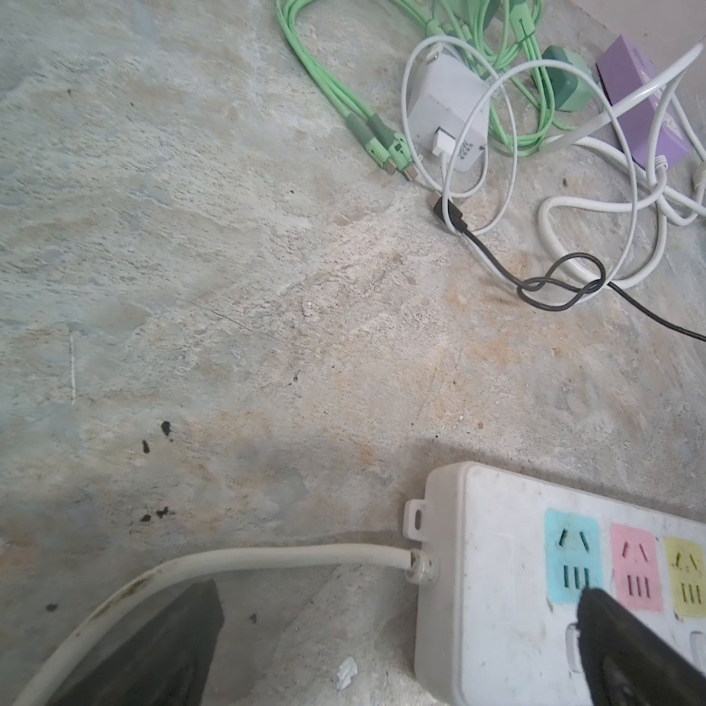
Do I correct left or right to get aligned with the strip at <500, 550>?
1. left
2. right
Answer: 2.
what's the forward distance to the strip at <500, 550> from the fingertips along the approach axis
1. 2.5cm
2. 4.7cm
Answer: 2.
